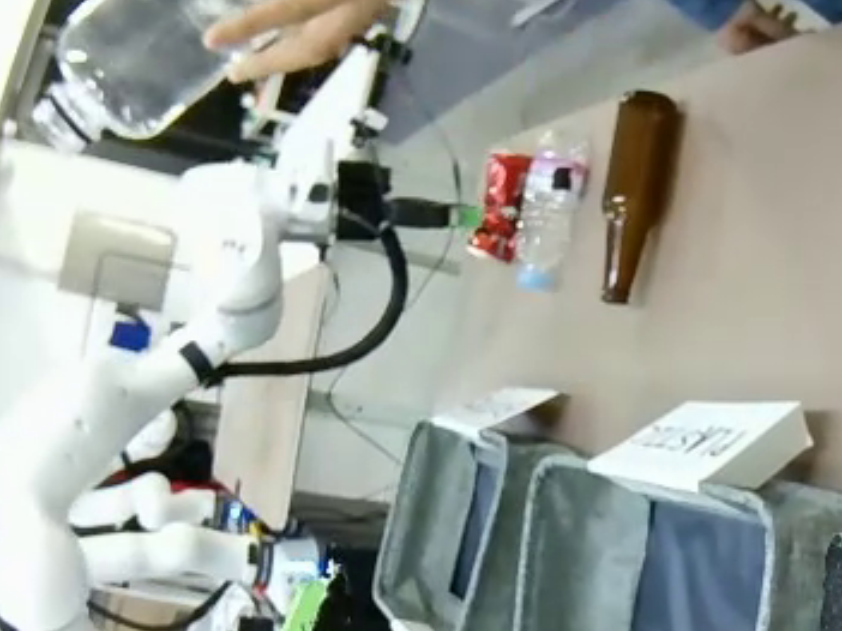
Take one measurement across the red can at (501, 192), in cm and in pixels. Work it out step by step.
Real size ≈ 12.7 cm
Endpoints: (489, 258), (509, 154)
Size in pixels = √((509 − 489)² + (258 − 154)²) = 106 px
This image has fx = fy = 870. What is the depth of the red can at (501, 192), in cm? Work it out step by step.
Depth = focal length × real size / size in pixels = 870 × 12.7 / 106 = 104.2 cm
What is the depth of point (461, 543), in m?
0.998
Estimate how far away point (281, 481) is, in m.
1.928
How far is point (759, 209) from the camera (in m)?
0.656
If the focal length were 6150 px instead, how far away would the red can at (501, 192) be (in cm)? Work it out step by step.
Depth = focal length × real size / size in pixels = 6150 × 12.7 / 106 = 736.8 cm
